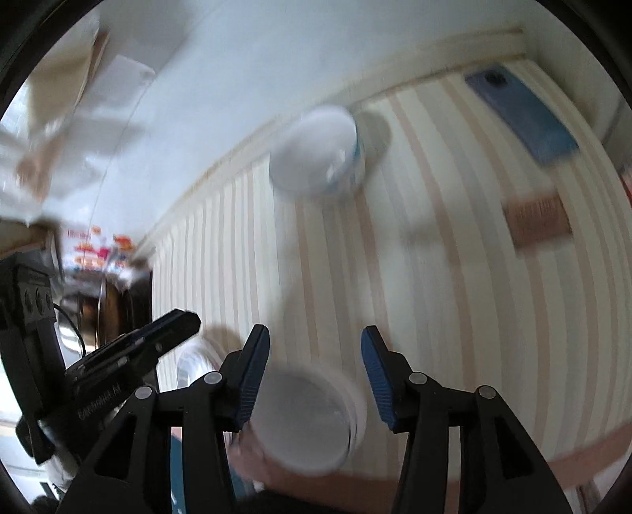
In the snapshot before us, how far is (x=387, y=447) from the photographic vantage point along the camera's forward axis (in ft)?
0.625

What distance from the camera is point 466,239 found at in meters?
0.182

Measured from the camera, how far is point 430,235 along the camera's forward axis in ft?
0.659

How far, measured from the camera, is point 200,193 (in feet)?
1.348

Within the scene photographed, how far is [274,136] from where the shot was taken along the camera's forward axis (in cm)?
31.5

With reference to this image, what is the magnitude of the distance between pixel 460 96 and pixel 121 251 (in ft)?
2.855

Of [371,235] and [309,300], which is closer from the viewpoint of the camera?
[371,235]

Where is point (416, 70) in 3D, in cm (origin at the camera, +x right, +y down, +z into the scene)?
(12.3, -24.5, 20.9)

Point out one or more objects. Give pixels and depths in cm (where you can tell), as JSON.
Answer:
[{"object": "brown card", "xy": [537, 222]}, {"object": "white bowl", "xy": [316, 154], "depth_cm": 26.5}, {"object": "blue phone", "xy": [521, 119]}]

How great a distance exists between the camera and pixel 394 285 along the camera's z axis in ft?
0.707

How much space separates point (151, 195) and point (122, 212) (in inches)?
4.19

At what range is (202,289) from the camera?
0.398m

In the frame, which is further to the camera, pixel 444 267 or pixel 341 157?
pixel 341 157

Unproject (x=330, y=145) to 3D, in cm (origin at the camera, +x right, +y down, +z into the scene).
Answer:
(1.6, -14.2, 25.5)

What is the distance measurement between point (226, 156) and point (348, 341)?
32.7 cm

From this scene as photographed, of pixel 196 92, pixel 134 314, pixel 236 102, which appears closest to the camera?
pixel 196 92

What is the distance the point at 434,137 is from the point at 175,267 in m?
0.530

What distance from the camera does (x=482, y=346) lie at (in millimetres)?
162
